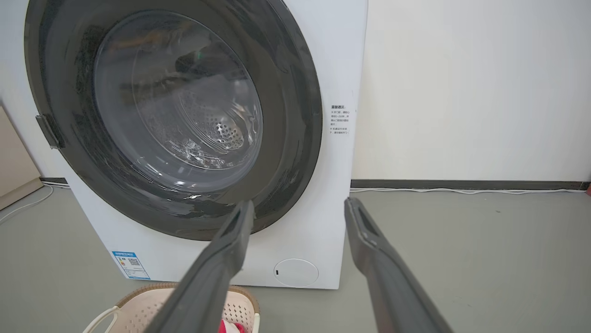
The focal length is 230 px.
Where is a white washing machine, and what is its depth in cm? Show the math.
Location: (195, 91)
Edge pixels: (50, 144), (352, 144)
Apparent size = 352 - 50 = 302 px
Actual size ~ 53.8 cm
Depth = focal length * actual size / apparent size = 230 * 53.8 / 302 = 41.0 cm
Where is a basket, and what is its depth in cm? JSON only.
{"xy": [134, 310], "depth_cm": 44.2}
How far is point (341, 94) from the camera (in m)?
0.343
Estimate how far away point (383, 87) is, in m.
0.677
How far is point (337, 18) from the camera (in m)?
0.298
